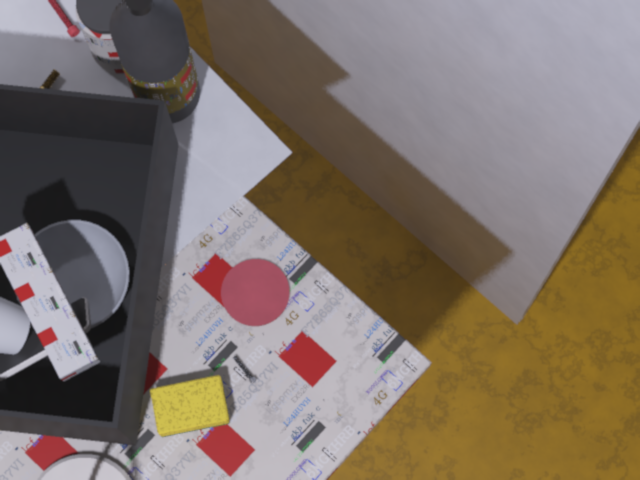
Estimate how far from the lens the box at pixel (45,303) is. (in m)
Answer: 1.79 meters
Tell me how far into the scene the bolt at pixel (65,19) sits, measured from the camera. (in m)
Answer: 2.03 meters
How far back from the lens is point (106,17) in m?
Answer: 1.88 meters
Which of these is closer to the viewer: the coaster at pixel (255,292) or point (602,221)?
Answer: the coaster at pixel (255,292)
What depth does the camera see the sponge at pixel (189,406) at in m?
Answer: 1.87 meters
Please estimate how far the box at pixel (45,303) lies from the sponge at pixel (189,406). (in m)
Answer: 0.22 meters
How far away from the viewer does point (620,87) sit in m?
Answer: 1.66 meters
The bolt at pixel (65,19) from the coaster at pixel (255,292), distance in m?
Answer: 0.46 meters
